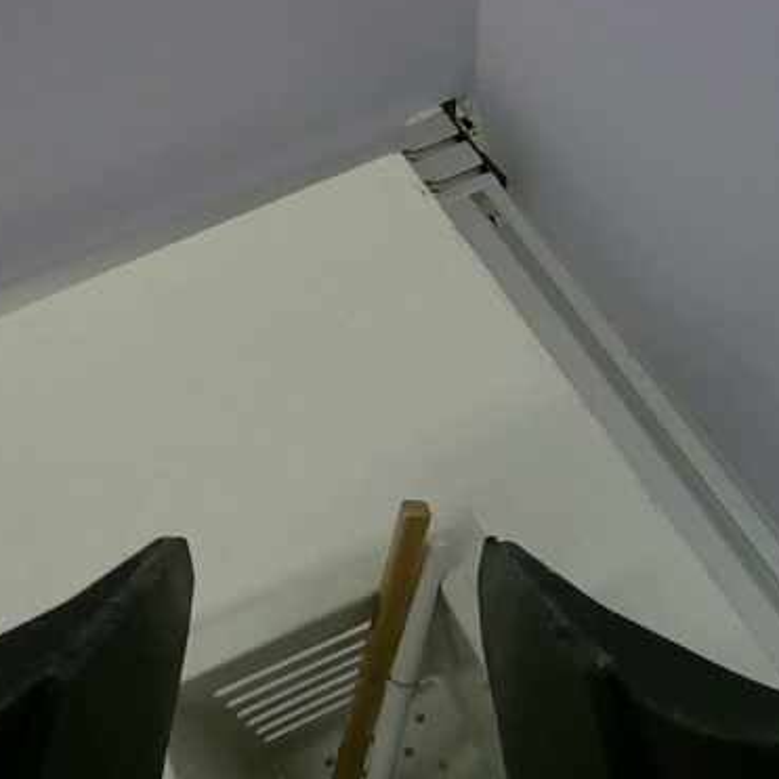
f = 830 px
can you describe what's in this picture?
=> two dark gripper fingers are near a pale slotted container holding a brown stick and a white stick, on a white table beside plain walls.
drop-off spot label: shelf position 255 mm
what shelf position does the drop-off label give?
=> the label gives a shelf position of 255 mm.
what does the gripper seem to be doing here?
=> reaching toward sticks in a container
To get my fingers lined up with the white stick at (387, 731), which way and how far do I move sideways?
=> Right: 14 mm
